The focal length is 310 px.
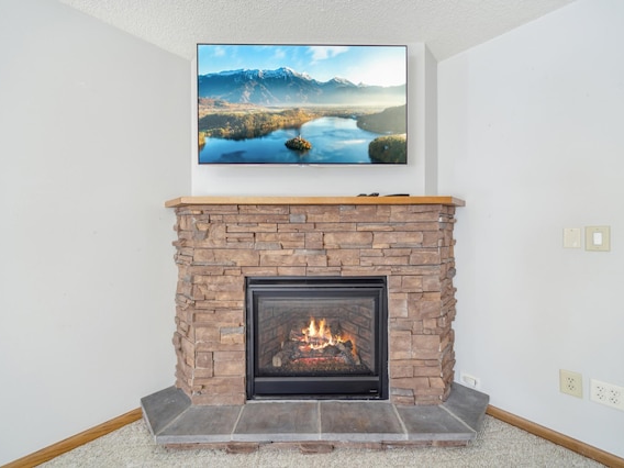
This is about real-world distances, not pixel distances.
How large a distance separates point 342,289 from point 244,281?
1.92 ft

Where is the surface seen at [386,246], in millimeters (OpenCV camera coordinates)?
(440, 75, 1831)

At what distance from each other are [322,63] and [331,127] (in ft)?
1.26

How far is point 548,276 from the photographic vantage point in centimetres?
168

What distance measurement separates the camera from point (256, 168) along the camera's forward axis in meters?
2.06

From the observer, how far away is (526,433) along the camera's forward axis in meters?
1.71

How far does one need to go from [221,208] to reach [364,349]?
121 cm

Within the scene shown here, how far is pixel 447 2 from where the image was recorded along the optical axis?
1617mm

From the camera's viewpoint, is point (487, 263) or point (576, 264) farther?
point (487, 263)

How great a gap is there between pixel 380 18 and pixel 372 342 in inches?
74.2

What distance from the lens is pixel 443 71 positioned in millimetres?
2092

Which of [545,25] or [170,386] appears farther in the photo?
[170,386]

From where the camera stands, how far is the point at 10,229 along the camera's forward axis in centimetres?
151

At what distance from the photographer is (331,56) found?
187 centimetres

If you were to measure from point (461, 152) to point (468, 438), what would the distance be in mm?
1645

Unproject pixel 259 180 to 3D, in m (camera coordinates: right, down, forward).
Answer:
(-0.34, -0.35, 2.05)

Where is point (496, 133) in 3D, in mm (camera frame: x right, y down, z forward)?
(1114, -608, 1862)

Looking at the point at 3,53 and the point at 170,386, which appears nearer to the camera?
the point at 3,53

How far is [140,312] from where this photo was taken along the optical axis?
6.33 feet

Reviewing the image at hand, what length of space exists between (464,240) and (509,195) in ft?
1.22

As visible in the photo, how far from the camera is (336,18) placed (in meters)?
1.77
